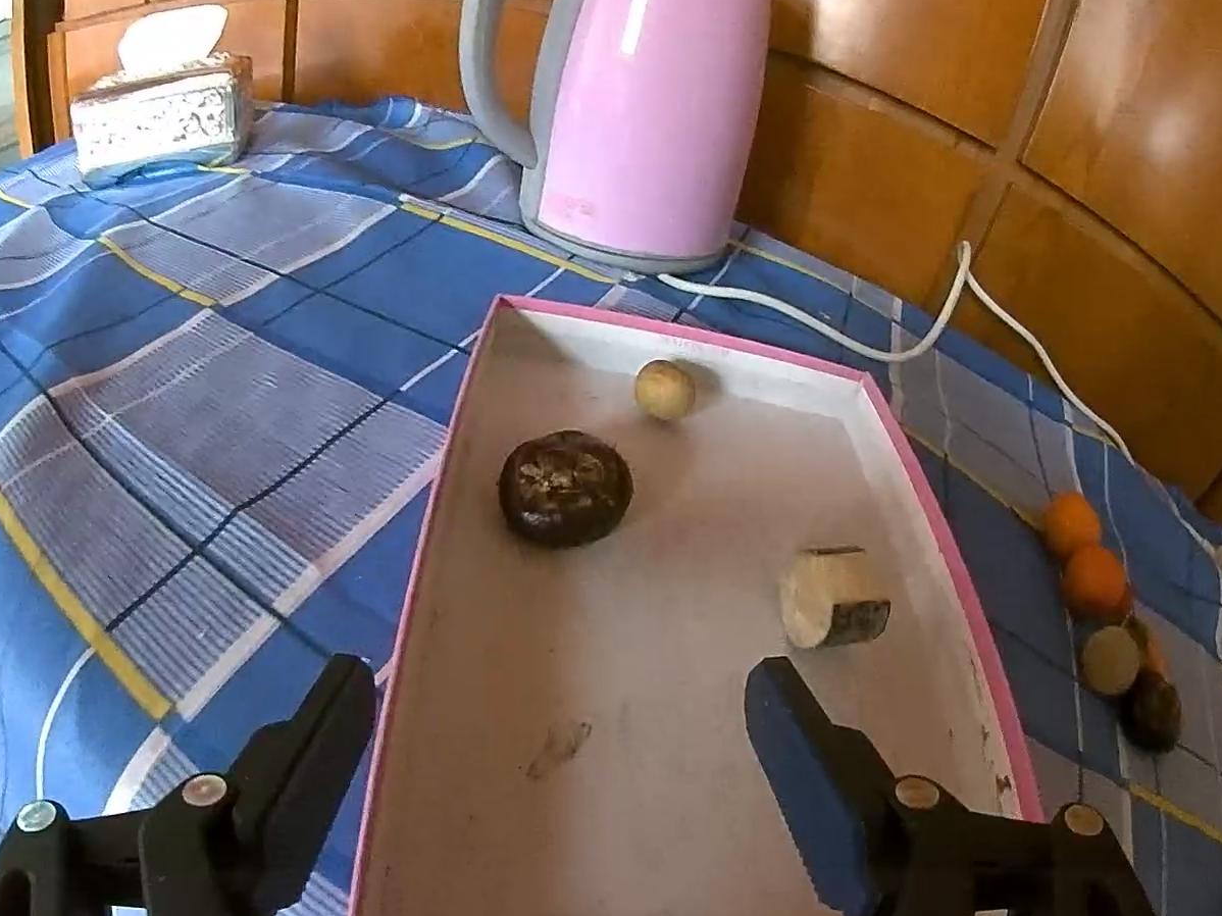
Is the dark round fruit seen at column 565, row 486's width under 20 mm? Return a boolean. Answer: false
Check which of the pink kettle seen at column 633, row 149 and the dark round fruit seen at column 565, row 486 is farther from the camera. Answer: the pink kettle
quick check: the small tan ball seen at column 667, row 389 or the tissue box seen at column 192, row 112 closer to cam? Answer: the small tan ball
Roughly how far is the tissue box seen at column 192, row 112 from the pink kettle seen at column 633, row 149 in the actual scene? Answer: 409 mm
